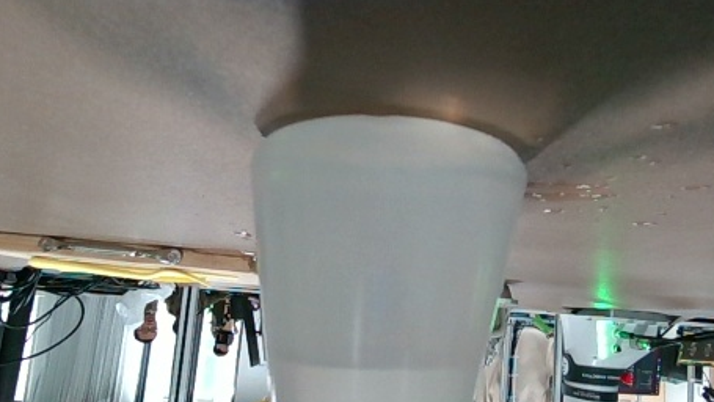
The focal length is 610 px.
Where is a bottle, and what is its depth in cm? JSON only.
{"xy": [380, 302], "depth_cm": 11.7}
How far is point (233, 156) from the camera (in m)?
0.181
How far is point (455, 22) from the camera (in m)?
0.089
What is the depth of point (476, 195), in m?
0.122
